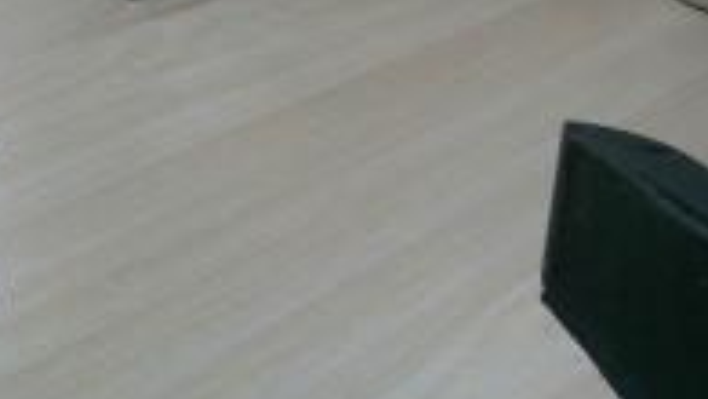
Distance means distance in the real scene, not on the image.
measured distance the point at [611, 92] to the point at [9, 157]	22 cm
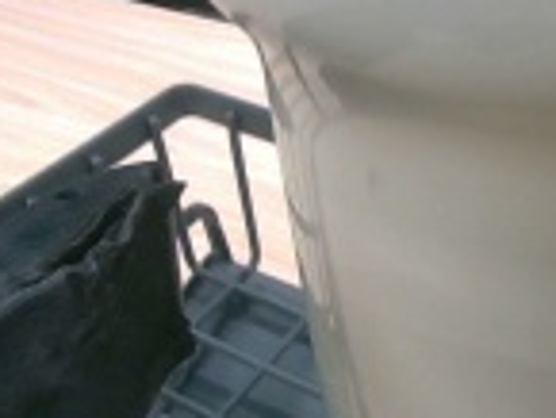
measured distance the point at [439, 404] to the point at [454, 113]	5 cm
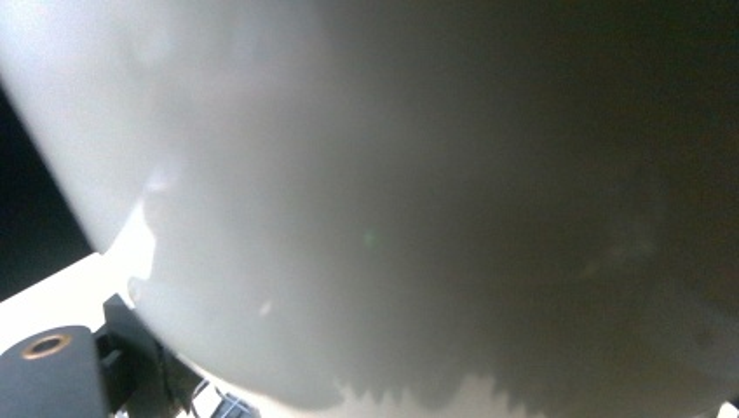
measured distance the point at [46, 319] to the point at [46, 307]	2 cm
